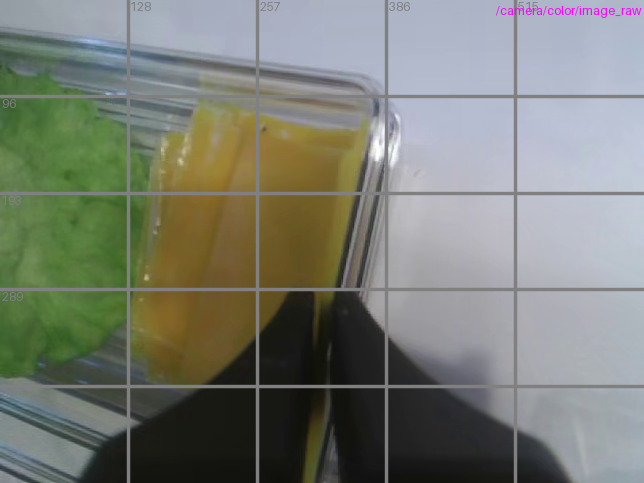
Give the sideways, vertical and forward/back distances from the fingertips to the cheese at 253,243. Left: 0.9 in, then up: 0.4 in, then forward: 1.9 in
